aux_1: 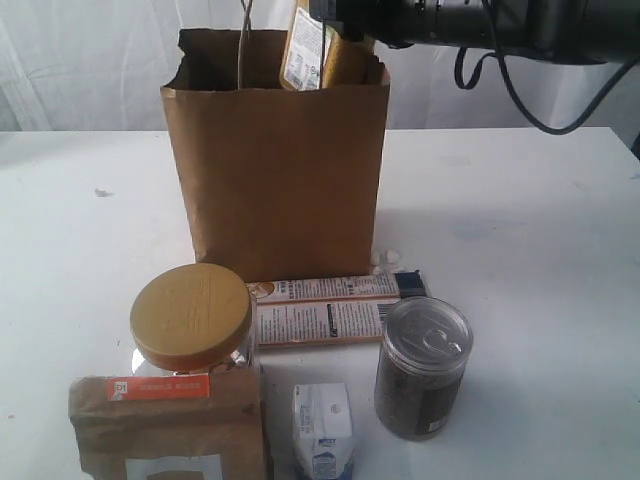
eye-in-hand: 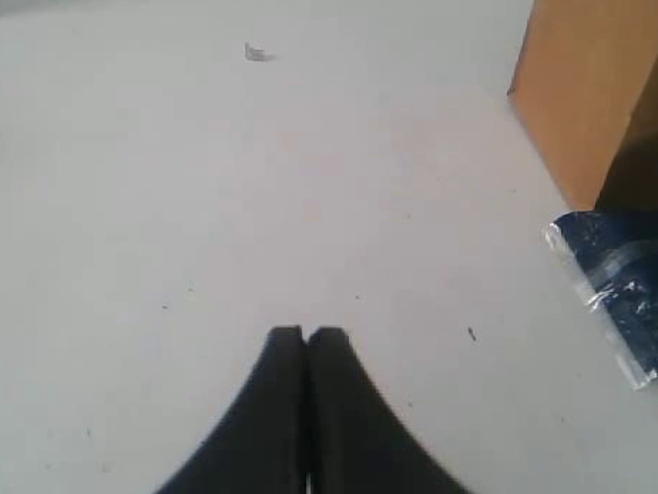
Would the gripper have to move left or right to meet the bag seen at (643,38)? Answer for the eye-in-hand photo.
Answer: Right.
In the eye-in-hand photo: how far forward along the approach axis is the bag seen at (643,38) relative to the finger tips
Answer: 22.7 centimetres.
